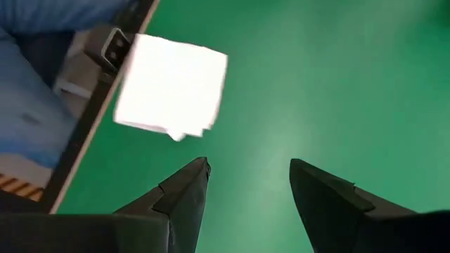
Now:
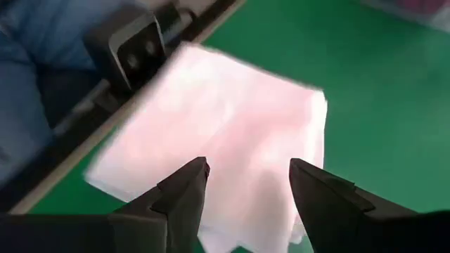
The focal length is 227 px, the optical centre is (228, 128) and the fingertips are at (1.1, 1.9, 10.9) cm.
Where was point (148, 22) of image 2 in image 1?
[115, 30]
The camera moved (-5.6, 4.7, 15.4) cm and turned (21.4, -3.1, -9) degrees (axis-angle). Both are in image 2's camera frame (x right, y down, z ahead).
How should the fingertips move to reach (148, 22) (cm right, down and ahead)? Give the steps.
In image 1: (115, 30)
Lens distortion: small
With the camera's turn undone = (115, 30) rotated by (-21.4, 3.1, 9) degrees = (148, 108)
Parallax in y = 108 − 22 = 86 px
Pixels from centre = 108 − 128 = -20 px
Depth = (focal length × move down − pixels from centre × move ahead) / parallax = (227 × 4.7 − (-20) × 15.4) / 86 = (1066.9 − (-308)) / 86 = 1374.9 / 86 = 16.0 cm
Right of the camera = (x − centre x) × depth / focal length = (148 − 228) × 16.0 / 227 = -5.6 cm
Down from the camera = (y − centre y) × depth / focal length = (22 − 128) × 16.0 / 227 = -7.5 cm
Offset = (right, down, depth) − fingertips = (-5.6, -7.5, 16.0) − (1.1, 1.9, 10.9) = (-6.7, -9.4, 5.1) cm
Between the fingers? no
